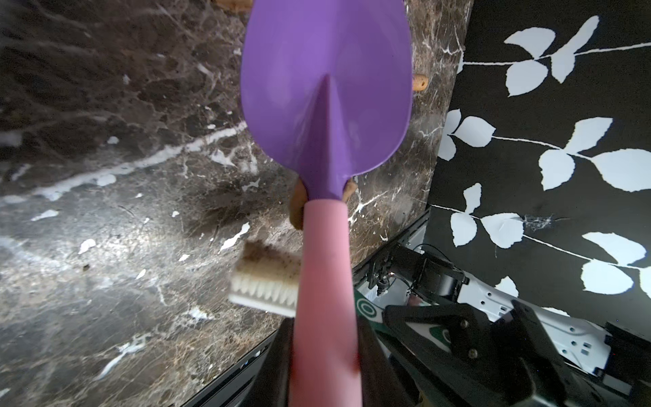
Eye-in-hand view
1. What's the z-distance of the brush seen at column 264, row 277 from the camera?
5.5 inches
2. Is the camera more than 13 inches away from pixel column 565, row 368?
no
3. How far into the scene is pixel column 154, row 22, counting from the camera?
4.9 inches
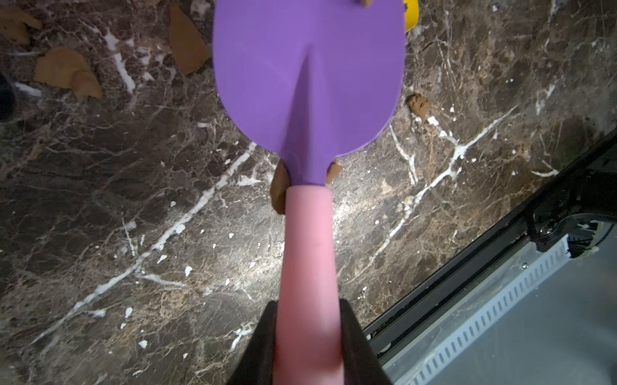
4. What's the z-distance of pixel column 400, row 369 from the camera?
10.6 inches
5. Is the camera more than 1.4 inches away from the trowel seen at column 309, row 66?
yes
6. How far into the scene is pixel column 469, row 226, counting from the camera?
10.8 inches
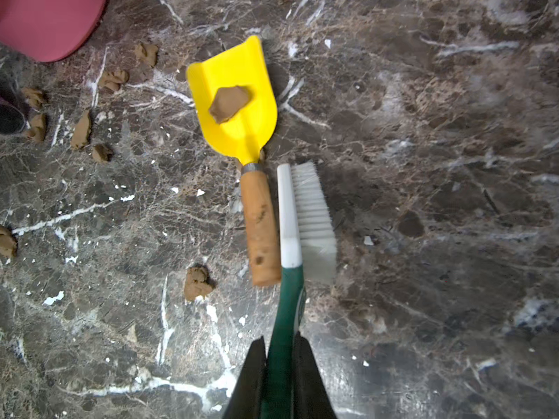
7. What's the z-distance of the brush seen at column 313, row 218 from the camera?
5.1 inches
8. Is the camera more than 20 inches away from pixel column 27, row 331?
no
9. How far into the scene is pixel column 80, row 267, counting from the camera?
9.7 inches
